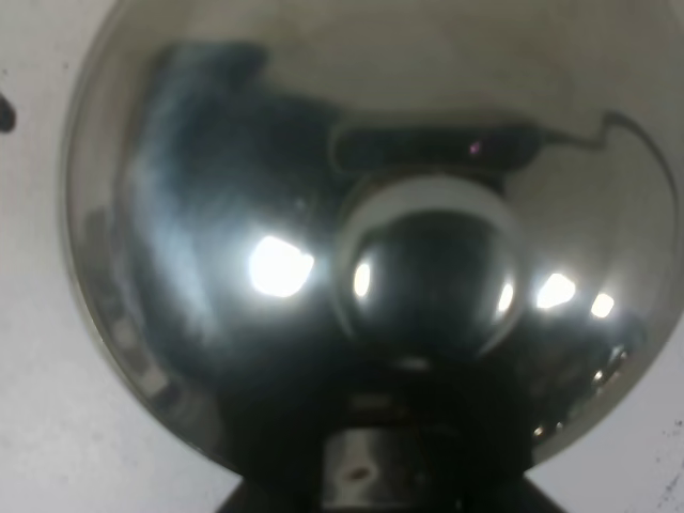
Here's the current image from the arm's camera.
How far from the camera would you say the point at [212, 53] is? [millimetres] 152 mm.
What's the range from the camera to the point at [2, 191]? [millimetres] 154 mm.
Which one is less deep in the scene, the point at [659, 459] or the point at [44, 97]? The point at [44, 97].
